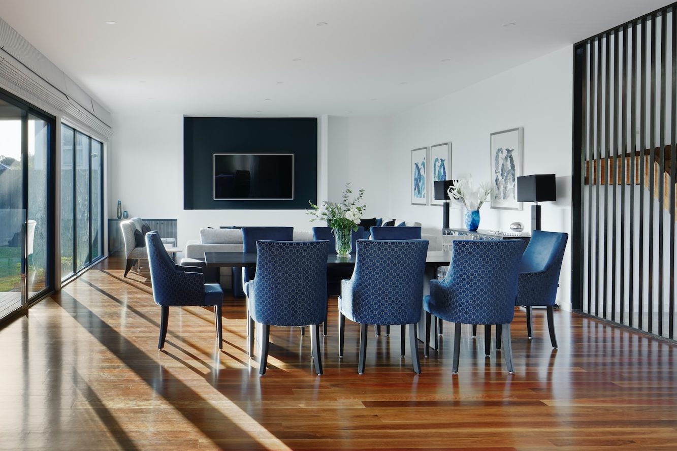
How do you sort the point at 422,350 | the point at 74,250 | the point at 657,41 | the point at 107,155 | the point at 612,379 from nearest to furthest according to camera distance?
the point at 612,379
the point at 422,350
the point at 657,41
the point at 74,250
the point at 107,155

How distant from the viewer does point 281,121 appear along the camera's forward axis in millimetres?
11672

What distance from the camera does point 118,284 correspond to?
26.0 ft

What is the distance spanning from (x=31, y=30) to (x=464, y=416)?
4.93m

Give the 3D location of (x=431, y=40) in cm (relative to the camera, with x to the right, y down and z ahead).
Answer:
(90, -179, 593)

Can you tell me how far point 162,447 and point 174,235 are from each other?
29.6 feet

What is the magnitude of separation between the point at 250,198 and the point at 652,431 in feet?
30.7

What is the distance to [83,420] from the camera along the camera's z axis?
310 centimetres

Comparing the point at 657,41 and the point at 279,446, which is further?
the point at 657,41

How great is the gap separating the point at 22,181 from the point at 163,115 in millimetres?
5531

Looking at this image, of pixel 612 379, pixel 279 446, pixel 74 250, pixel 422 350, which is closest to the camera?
pixel 279 446

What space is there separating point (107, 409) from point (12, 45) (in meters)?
3.71

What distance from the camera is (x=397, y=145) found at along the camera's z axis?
11.4m

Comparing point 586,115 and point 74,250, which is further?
point 74,250

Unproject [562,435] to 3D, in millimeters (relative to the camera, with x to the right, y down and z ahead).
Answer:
(1084, 1014, 2959)

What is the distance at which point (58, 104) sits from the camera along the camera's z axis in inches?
280

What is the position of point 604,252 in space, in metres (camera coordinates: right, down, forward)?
(2.53, 0.25, 5.83)

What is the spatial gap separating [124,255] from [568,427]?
9.70 metres

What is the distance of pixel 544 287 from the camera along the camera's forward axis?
4691 millimetres

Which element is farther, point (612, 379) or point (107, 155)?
point (107, 155)

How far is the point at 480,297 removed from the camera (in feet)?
12.9

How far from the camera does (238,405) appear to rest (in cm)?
336

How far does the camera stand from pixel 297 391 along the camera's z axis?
3.61 meters
